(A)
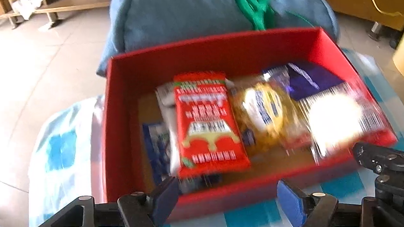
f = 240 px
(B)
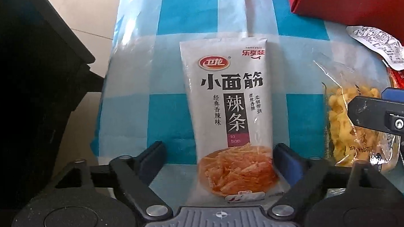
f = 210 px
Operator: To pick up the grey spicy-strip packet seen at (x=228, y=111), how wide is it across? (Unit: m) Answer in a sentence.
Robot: Edge to edge, the grey spicy-strip packet seen at (x=228, y=111) spans 0.060 metres.
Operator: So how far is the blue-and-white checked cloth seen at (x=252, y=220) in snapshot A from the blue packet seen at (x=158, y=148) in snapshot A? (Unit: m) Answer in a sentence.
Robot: The blue packet seen at (x=158, y=148) in snapshot A lies at a distance from the blue-and-white checked cloth seen at (x=252, y=220) in snapshot A of about 0.127 metres.
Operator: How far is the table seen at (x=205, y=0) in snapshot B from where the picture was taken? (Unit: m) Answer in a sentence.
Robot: The z-distance from the camera to the table seen at (x=205, y=0) in snapshot B is 0.195 metres.
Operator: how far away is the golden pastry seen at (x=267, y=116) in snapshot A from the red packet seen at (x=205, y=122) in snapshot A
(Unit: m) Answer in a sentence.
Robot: The estimated distance from the golden pastry seen at (x=267, y=116) in snapshot A to the red packet seen at (x=205, y=122) in snapshot A is 0.064 metres.
